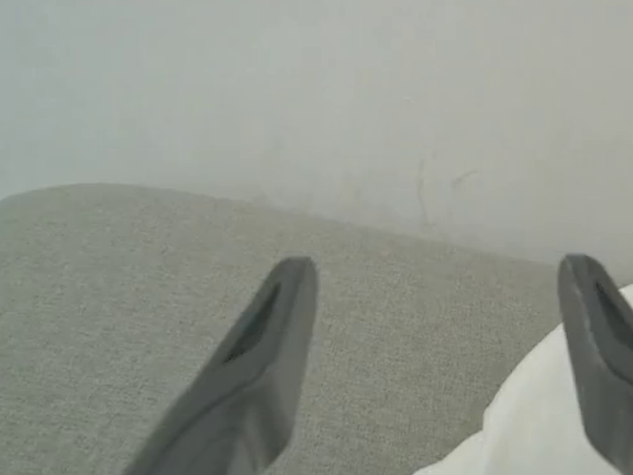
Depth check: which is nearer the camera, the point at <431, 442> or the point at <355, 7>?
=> Going with the point at <431, 442>.
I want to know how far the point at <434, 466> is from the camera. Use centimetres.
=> Depth: 27.7 cm.
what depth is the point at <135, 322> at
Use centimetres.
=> The point at <135, 322> sits about 36.9 cm away.
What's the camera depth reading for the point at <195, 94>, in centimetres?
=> Estimated at 60.3 cm.
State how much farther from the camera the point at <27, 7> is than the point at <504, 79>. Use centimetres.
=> Estimated 10.3 cm.
